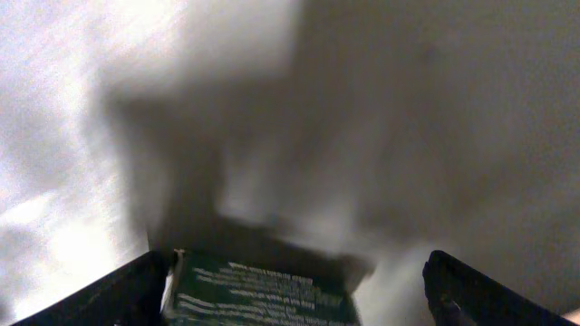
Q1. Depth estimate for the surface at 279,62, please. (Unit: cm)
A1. 7.2 centimeters.

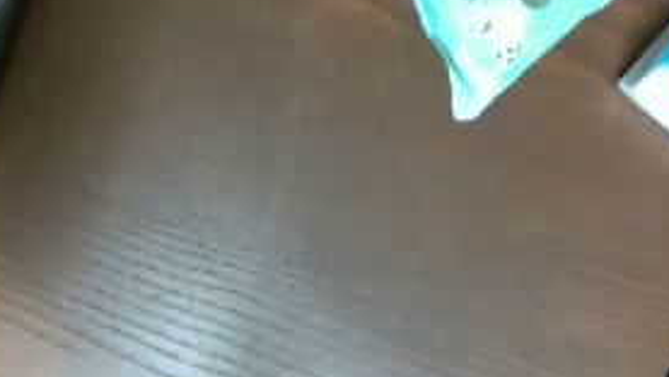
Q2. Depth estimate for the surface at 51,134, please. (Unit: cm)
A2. 34.5 centimeters.

